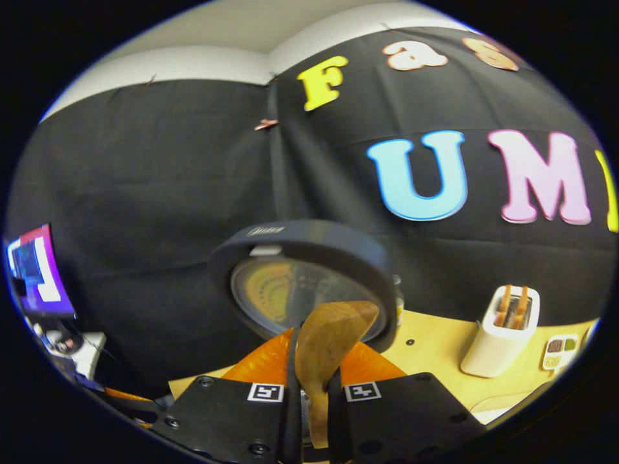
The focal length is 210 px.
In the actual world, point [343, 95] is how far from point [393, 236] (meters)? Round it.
0.70 meters
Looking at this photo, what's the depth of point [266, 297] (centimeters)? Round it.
25 centimeters
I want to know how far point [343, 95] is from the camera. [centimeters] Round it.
69 centimeters
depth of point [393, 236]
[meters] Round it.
0.71 meters
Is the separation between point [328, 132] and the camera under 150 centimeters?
Yep
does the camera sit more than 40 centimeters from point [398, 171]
Yep
